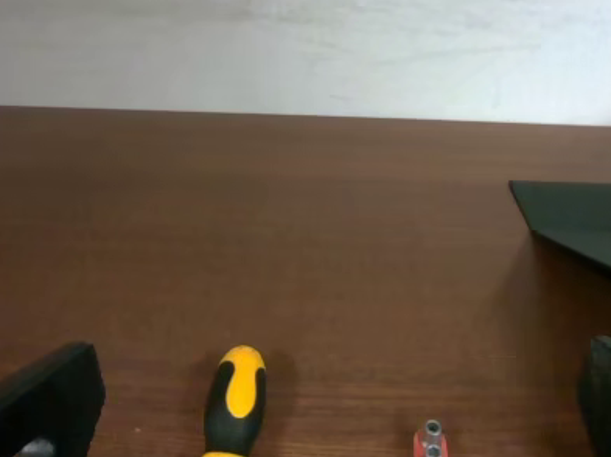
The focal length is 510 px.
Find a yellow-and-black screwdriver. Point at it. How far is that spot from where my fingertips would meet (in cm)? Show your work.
Where the fingertips would meet: at (338, 366), depth ≈ 9.5 cm
Yellow-and-black screwdriver: at (237, 397), depth ≈ 24.8 cm
Forward = object depth - fingertip depth = 24.8 - 9.5 = 15.3 cm
Right of the fingertips ≈ -5.2 cm
Down from the fingertips ≈ 7.0 cm
Distance = √(forward² + right² + down²) = √(15.3² + (-5.2)² + 7.0²) = 17.6 cm
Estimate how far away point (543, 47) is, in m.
0.57
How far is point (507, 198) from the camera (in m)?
0.47
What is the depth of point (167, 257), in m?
0.39
